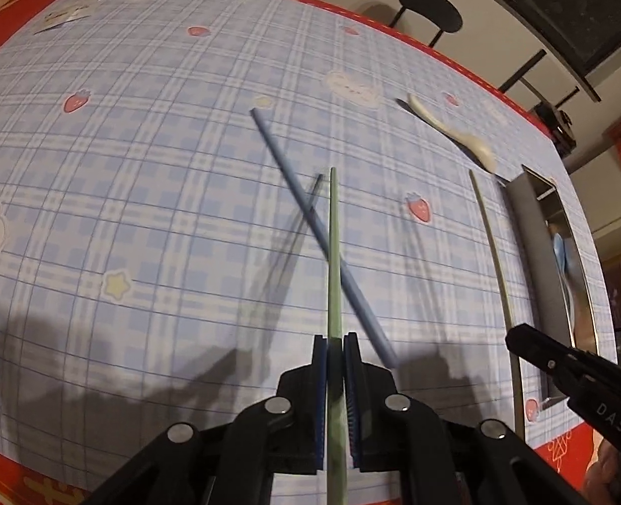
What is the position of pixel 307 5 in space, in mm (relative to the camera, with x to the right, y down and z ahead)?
(-13, -388, 373)

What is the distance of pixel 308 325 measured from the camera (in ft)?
0.606

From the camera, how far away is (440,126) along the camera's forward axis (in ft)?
1.062

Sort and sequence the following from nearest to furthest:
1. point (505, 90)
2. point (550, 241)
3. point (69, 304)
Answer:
point (69, 304) < point (550, 241) < point (505, 90)

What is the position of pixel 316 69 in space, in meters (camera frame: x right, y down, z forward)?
(0.004, -0.199, 0.296)

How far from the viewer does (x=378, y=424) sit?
0.215ft

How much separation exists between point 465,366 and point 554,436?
18.3 centimetres

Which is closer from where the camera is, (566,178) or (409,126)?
(409,126)

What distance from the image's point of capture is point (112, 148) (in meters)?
0.184

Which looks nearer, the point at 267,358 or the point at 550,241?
the point at 267,358

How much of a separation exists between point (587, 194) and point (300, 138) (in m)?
1.953

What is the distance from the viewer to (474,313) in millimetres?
235

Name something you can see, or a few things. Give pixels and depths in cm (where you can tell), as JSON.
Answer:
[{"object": "blue chopstick", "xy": [293, 182], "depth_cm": 22.2}, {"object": "green chopstick", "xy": [333, 259]}]

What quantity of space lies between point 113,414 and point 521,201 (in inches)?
17.08

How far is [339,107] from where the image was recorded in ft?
0.913

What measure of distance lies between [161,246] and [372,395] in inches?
5.92

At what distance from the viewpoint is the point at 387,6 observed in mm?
907

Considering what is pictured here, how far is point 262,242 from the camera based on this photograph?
196mm
